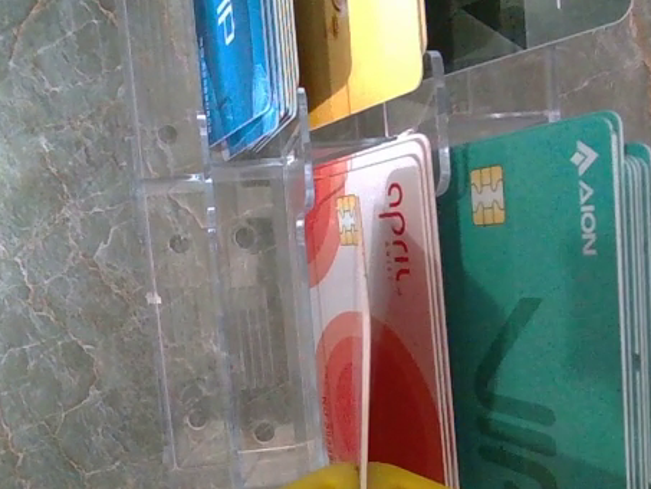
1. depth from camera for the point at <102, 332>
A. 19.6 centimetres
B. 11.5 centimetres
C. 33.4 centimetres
A. 19.6 centimetres
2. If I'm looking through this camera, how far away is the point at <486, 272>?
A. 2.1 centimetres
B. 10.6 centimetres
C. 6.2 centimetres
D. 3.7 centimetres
B. 10.6 centimetres
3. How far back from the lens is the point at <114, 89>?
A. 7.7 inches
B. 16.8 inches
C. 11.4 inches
A. 7.7 inches
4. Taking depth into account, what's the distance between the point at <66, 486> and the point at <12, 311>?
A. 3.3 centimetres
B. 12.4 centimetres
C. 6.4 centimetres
C. 6.4 centimetres
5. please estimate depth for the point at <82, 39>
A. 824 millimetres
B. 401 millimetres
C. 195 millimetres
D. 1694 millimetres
C. 195 millimetres
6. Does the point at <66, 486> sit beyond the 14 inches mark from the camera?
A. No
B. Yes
A. No
